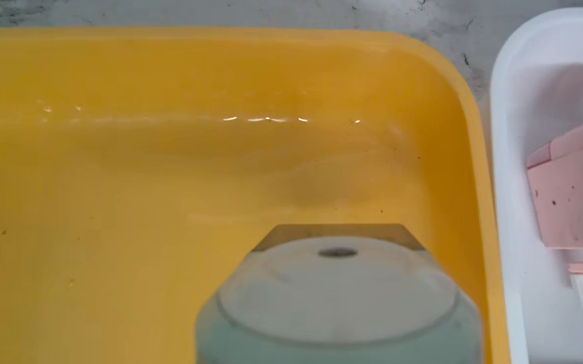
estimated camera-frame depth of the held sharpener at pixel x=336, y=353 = 6.2 cm
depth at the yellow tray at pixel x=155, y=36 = 18.1 cm
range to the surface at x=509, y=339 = 13.4 cm
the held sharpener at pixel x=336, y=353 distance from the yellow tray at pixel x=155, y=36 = 17.5 cm
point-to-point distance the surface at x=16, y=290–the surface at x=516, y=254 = 29.0 cm
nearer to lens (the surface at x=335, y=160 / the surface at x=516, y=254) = The surface at x=516, y=254
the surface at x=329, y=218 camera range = 21.6 cm
